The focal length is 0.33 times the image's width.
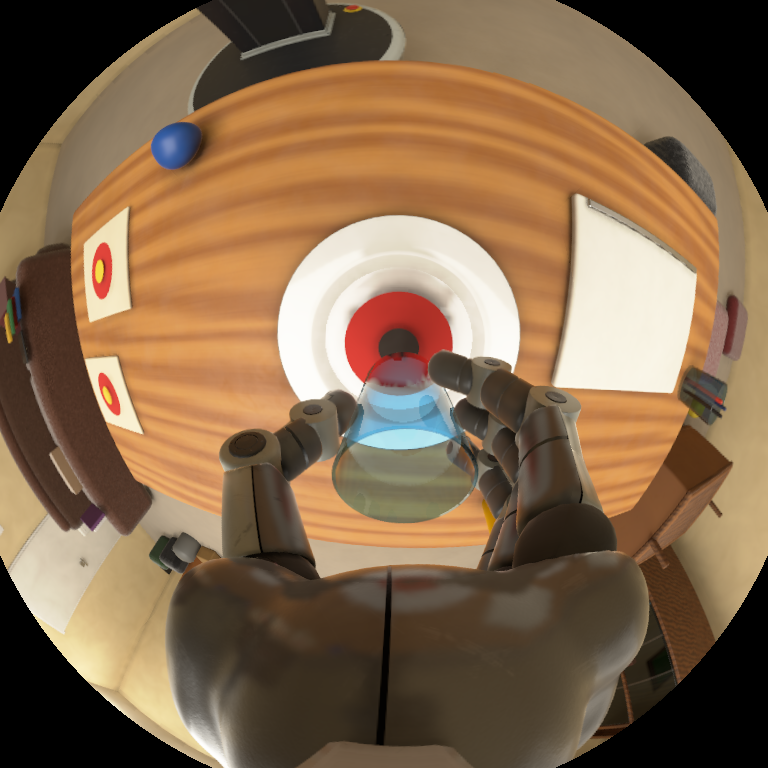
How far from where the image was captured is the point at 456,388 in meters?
0.128

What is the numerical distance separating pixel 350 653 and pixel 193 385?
1.341 feet

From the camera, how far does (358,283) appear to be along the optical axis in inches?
9.42

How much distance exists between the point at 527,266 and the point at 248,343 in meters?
0.333

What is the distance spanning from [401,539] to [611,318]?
1.628 ft

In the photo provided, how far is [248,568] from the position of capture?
3.5 cm

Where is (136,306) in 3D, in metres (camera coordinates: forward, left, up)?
(0.257, 0.403, 0.126)

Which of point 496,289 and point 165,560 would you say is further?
point 165,560

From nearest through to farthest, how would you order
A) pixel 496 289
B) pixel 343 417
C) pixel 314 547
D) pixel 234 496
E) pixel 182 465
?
pixel 234 496
pixel 343 417
pixel 496 289
pixel 182 465
pixel 314 547

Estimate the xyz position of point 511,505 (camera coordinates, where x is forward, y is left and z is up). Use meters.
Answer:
(0.082, -0.050, -0.047)

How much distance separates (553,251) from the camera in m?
0.210

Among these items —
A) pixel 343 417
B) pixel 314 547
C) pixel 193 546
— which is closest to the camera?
pixel 343 417

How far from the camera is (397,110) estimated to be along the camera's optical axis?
0.156 metres

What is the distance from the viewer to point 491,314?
0.765 ft

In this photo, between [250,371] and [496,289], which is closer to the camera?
[496,289]

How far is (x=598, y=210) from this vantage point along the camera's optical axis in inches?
6.42

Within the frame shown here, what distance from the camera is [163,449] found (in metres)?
0.381

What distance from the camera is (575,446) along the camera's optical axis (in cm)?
6.0

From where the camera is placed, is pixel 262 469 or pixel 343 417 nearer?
pixel 262 469

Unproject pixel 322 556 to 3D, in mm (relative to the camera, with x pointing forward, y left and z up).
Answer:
(1328, 393, -1102)

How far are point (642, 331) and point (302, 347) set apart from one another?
1.483 ft

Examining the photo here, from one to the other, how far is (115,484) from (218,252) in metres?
2.047

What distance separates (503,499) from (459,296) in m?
0.193
